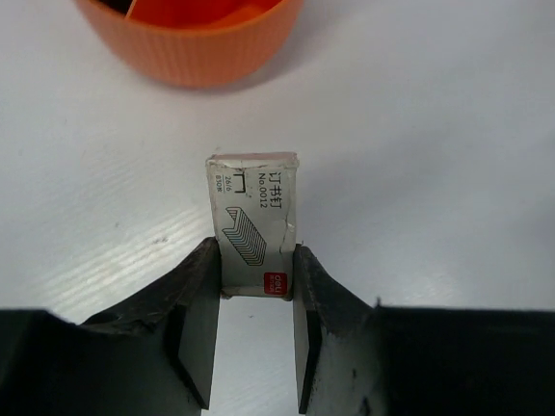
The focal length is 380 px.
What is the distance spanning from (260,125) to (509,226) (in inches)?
8.39

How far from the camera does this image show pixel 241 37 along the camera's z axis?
0.638 ft

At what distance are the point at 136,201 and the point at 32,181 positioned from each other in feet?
0.229

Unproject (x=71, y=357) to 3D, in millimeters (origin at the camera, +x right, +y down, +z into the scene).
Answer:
(-18, 13, 32)

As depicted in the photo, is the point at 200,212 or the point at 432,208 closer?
the point at 200,212

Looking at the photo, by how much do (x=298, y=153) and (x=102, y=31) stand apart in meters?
0.146

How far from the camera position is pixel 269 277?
104 mm

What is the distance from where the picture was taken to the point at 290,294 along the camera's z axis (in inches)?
3.62

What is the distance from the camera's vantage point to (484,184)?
30.2cm

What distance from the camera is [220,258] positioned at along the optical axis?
136mm

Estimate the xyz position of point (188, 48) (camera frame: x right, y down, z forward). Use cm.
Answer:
(-4.6, -8.3, 19.5)

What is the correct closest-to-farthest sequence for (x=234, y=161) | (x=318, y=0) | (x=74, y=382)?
(x=74, y=382) < (x=234, y=161) < (x=318, y=0)

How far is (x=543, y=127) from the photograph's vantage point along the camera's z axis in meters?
0.313

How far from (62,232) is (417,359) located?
0.270 metres

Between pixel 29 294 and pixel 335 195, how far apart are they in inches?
8.70

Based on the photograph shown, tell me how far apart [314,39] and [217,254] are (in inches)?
8.62

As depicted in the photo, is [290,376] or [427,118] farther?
[427,118]

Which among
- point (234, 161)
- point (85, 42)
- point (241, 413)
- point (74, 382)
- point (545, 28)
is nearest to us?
point (74, 382)

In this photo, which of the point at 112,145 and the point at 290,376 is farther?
the point at 112,145

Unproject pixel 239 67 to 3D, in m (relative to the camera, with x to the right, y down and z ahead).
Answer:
(-0.023, -0.086, 0.232)

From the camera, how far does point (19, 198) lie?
24.9cm

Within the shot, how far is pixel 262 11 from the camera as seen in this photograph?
0.257 meters

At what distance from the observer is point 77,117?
0.259m
